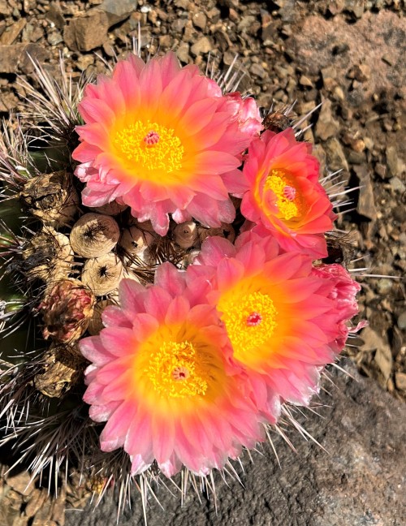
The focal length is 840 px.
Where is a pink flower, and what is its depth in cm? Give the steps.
Pixel: (168, 380)
Endpoints: (124, 279), (205, 472)
Span in pixels = sqrt((205 - 124)^2 + (472 - 279)^2) = 209 px
Actual span ≈ 7.3 cm
Distance from the camera = focal length * actual span / span in pixels = 840 * 7.3 / 209 = 29.3 cm
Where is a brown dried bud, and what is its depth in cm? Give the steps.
Pixel: (66, 310)
Endpoints: (57, 341), (76, 279)
Span in pixels = sqrt((76 - 57)^2 + (341 - 279)^2) = 65 px
Actual span ≈ 2.3 cm
Distance from the camera = focal length * actual span / span in pixels = 840 * 2.3 / 65 = 29.7 cm
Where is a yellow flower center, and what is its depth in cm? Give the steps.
Pixel: (248, 321)
Endpoints: (243, 286), (249, 361)
Span in pixels = sqrt((249 - 243)^2 + (361 - 286)^2) = 75 px
Actual span ≈ 2.8 cm
Distance from the camera = focal length * actual span / span in pixels = 840 * 2.8 / 75 = 31.4 cm
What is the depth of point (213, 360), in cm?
30.6
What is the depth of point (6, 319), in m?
0.333
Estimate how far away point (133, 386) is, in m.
0.292
